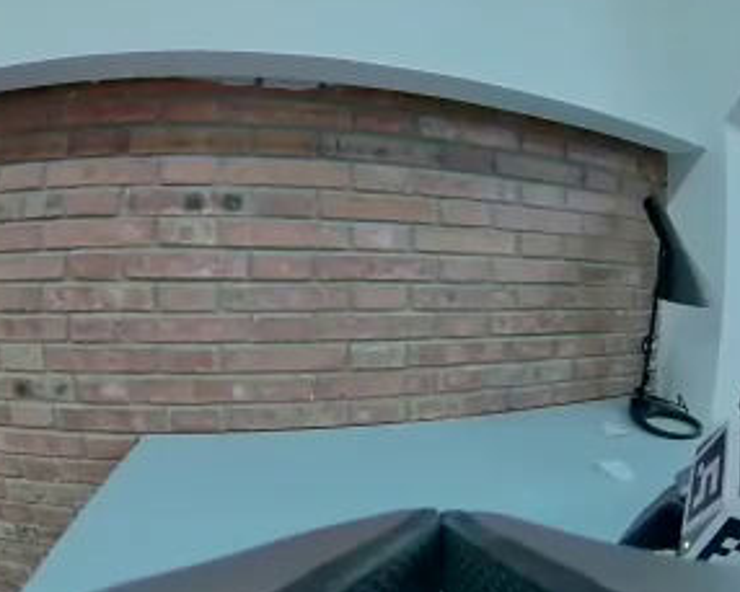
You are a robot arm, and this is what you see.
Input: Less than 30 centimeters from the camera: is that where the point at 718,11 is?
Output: no
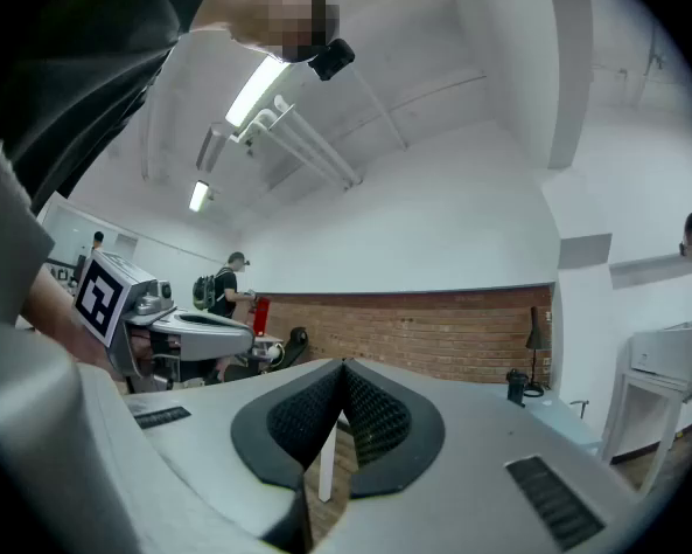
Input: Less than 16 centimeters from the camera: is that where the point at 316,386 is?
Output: yes
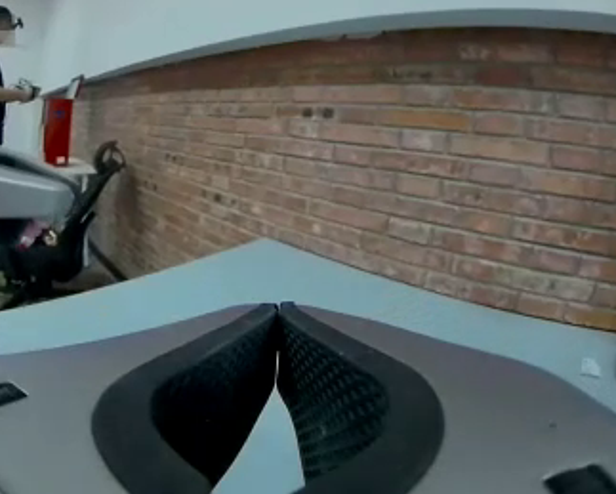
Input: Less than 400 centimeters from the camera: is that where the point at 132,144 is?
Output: yes
